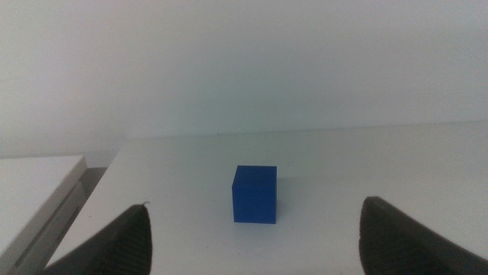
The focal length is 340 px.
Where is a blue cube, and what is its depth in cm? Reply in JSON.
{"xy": [255, 179], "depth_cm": 40.7}
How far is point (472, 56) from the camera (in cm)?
58.7
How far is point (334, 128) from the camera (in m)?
0.642
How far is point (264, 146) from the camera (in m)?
0.593
